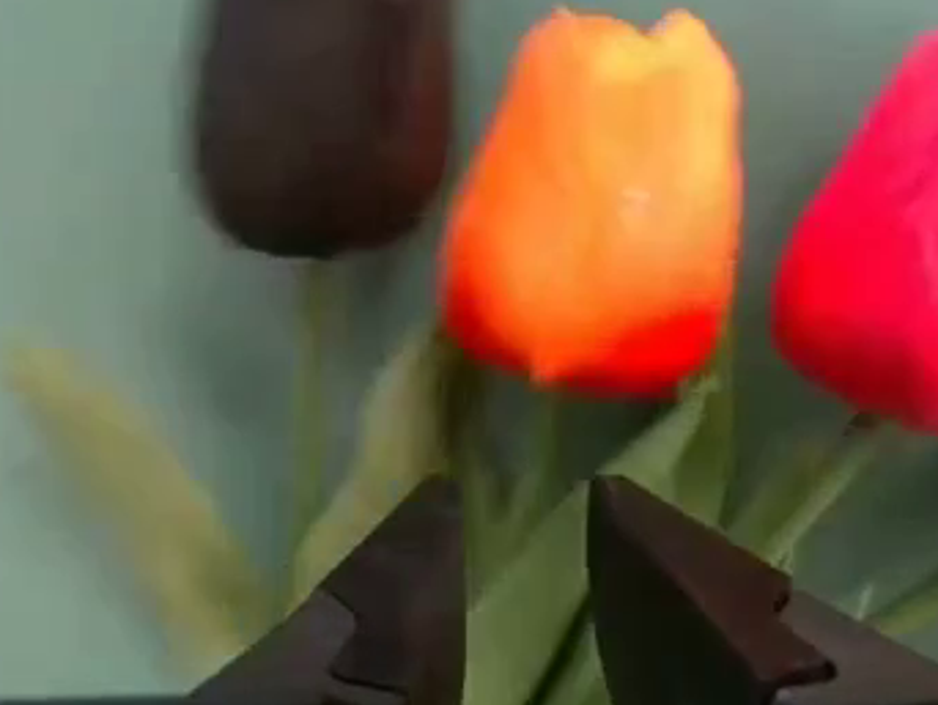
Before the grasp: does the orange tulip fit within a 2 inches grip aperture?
yes
